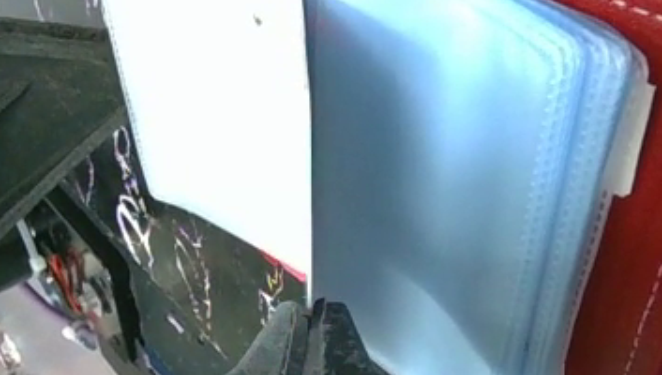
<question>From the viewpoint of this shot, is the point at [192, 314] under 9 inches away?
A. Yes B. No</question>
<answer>B.</answer>
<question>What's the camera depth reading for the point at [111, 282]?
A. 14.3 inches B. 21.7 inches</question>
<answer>A.</answer>
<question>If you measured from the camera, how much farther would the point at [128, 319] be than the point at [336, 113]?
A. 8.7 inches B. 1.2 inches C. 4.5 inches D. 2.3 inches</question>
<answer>A.</answer>
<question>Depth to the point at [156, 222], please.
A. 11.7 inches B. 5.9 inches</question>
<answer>A.</answer>
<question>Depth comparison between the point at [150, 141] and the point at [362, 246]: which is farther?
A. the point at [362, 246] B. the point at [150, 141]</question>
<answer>B.</answer>
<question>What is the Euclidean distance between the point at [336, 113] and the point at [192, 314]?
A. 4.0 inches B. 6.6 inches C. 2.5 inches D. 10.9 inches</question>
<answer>B.</answer>
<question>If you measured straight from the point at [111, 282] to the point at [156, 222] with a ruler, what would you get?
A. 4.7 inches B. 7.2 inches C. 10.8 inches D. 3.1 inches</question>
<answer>D.</answer>
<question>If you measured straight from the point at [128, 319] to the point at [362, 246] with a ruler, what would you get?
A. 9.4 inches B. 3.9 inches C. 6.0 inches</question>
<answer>A.</answer>
